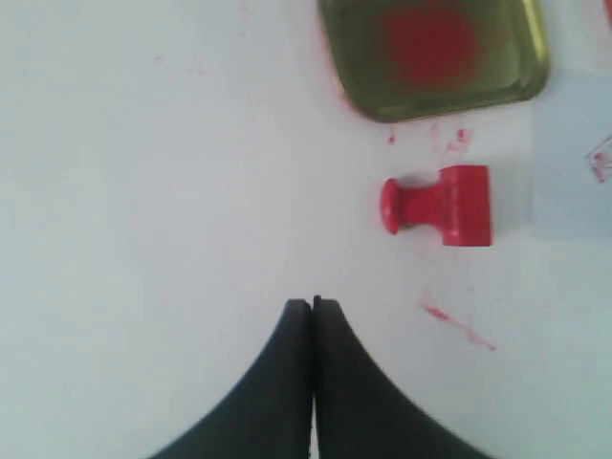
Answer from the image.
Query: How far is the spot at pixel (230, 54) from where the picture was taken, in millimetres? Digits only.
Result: 227
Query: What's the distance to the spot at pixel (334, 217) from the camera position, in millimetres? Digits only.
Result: 236
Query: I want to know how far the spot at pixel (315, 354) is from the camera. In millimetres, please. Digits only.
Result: 89
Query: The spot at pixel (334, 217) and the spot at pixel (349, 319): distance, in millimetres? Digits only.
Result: 51
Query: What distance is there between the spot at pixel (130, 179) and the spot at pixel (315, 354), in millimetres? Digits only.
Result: 149
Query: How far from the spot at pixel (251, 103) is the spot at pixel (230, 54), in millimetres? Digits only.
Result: 25
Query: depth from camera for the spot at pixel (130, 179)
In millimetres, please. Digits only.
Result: 209
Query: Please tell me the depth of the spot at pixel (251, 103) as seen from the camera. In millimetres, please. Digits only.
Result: 228
